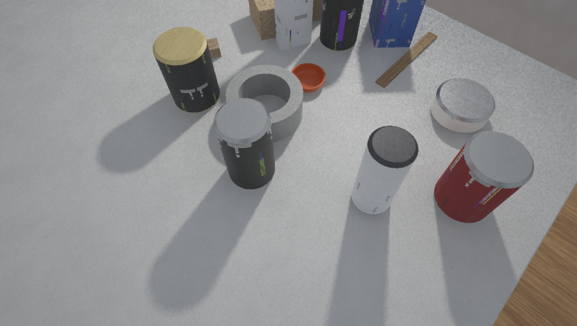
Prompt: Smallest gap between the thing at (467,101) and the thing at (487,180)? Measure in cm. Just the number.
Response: 7

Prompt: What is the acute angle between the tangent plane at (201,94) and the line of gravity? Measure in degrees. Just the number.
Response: 0

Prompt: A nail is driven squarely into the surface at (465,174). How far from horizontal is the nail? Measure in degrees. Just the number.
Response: 0

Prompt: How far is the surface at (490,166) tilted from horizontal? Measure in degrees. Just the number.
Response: 0

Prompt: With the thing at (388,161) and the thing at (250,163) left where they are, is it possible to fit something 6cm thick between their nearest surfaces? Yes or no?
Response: yes

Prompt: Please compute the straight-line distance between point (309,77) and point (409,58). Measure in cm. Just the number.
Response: 17

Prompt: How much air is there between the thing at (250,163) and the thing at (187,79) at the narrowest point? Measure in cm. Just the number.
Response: 10

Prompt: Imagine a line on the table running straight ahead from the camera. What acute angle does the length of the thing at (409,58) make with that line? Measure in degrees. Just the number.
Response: 44

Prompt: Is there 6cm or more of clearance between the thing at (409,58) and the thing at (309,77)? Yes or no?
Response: yes

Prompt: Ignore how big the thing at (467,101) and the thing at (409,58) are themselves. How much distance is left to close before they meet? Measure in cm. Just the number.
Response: 7

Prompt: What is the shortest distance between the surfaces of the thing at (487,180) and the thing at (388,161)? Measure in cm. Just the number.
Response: 6

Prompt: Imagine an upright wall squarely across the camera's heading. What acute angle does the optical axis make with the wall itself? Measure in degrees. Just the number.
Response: 30

